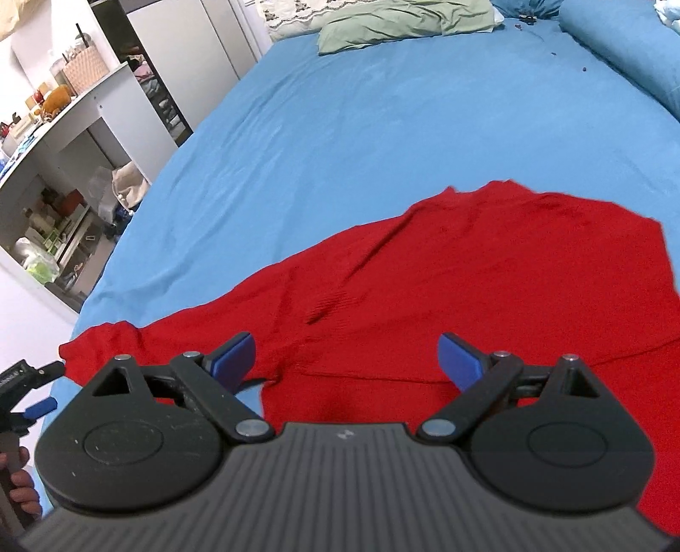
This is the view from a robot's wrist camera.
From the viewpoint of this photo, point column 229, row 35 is 42.5 in away.
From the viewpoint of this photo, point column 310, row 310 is 12.5 in away.
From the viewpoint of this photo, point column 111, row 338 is 14.1 in away.
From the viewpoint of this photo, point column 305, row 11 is 39.0 in away.
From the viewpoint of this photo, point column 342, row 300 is 12.7 in away.
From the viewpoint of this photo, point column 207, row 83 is 44.8 in away.
